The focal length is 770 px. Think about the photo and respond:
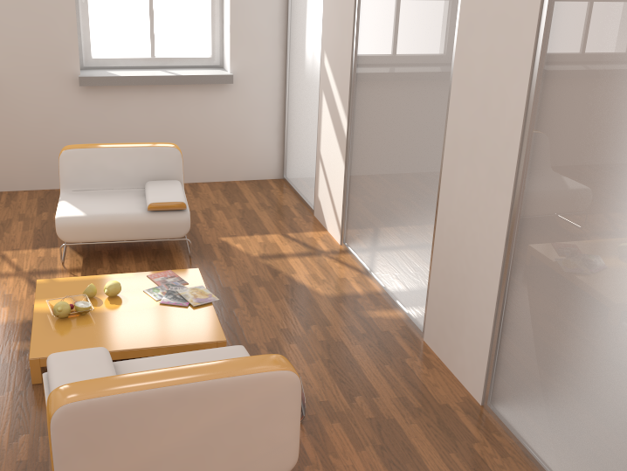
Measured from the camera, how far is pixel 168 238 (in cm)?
538

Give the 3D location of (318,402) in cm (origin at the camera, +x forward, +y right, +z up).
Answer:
(381, 2, -83)

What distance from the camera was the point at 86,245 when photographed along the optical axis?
5.65m

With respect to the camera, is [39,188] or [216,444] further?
[39,188]

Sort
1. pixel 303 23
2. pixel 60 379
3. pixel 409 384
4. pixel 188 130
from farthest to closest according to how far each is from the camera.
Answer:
1. pixel 188 130
2. pixel 303 23
3. pixel 409 384
4. pixel 60 379

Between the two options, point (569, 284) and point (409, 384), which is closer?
point (569, 284)

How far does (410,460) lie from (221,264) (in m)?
2.41

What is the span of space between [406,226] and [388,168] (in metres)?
0.44

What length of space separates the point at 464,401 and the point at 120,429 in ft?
6.22

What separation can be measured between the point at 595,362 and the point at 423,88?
1924 mm

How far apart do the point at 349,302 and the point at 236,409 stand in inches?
86.5

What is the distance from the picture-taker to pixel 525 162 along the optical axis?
3.39 m

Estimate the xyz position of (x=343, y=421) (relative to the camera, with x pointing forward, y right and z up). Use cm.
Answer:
(366, 14, -89)

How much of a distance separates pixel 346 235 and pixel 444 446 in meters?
2.49

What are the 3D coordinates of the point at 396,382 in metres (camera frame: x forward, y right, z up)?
(4.02, 0.43, -0.76)

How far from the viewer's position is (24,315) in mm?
4539

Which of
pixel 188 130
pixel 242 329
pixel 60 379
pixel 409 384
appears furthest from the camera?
pixel 188 130

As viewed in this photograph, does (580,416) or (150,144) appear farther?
(150,144)

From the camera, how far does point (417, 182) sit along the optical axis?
4.49 m

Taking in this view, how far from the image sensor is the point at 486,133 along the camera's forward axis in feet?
12.0

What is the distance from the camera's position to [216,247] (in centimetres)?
571

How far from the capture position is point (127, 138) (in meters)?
6.93

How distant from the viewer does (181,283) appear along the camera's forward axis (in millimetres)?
4695
